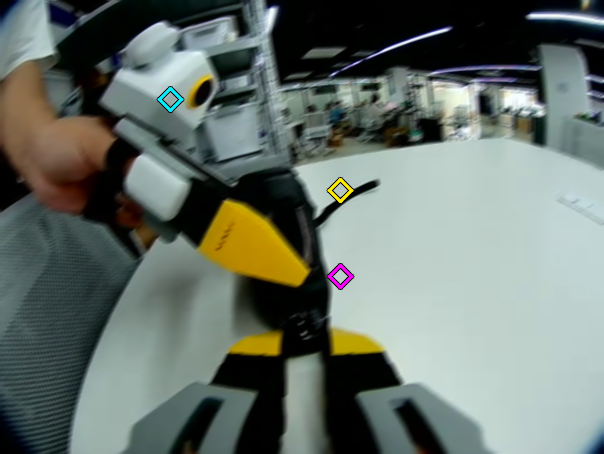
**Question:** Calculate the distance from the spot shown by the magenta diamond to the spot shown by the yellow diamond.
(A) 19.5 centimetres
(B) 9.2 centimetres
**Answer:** (A)

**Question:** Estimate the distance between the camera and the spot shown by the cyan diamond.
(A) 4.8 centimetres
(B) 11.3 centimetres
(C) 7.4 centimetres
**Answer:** (B)

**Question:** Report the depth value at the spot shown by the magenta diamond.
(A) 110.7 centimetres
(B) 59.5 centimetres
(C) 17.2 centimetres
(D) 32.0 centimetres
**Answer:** (C)

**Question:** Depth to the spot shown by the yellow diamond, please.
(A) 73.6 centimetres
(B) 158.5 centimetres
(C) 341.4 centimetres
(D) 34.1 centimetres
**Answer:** (D)

